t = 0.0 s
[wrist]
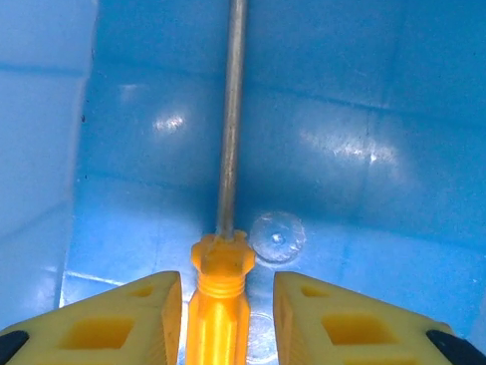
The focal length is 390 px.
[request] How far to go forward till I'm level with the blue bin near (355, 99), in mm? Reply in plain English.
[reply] The remaining forward travel before the fingers are even with the blue bin near (355, 99) is 33 millimeters.
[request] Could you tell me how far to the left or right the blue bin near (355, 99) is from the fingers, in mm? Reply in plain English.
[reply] The left-right offset of the blue bin near (355, 99) with respect to the end effector is 35 millimeters to the right.
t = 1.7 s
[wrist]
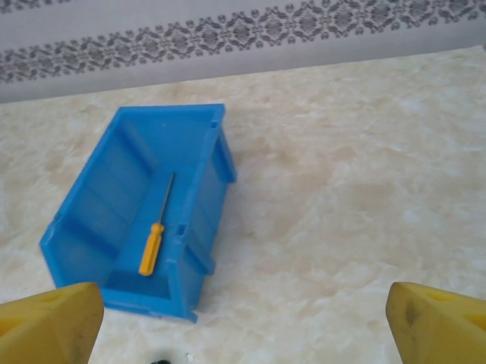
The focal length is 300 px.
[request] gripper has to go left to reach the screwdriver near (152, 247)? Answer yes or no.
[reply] Yes.
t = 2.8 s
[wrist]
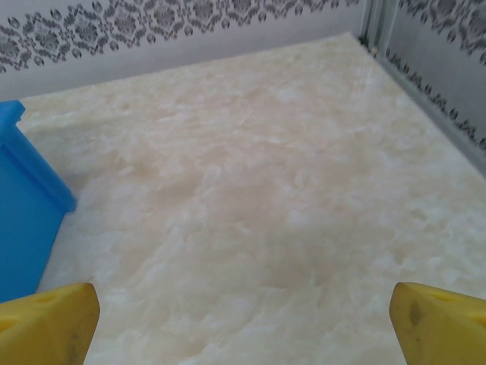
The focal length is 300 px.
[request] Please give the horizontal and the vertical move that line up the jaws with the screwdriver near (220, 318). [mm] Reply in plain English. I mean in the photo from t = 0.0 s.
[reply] The in-plane displacement between the gripper axis and the screwdriver near (220, 318) amounts to 2 millimeters to the left and 13 millimeters down.
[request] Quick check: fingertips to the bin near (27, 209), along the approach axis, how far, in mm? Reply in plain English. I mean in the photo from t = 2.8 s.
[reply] Along the tool axis, the bin near (27, 209) sits beyond the tool tip by 154 millimeters.
